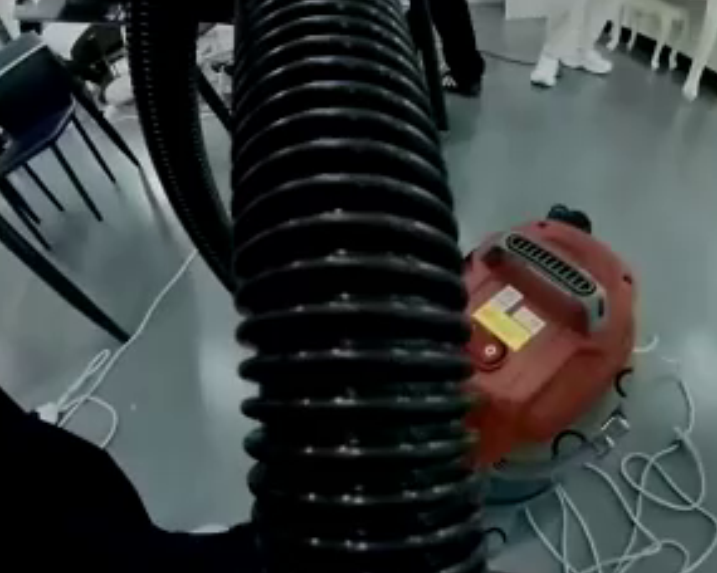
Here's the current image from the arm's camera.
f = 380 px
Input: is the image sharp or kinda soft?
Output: It's fairly soft, with fine details like the label text blurred out.
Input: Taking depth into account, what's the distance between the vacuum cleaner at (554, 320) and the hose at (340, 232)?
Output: 356 mm
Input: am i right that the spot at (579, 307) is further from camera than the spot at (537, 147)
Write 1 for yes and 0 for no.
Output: 0
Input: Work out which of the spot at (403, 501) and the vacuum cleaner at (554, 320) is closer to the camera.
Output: the spot at (403, 501)
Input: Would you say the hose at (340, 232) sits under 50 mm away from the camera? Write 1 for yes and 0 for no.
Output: 0
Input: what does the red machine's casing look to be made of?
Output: It looks like molded plastic.
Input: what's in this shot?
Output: A thick black ribbed hose fills the middle of the view, with a red vacuum cleaner on a grey floor behind it, loose white cables, a dark chair and people's feet in the background.
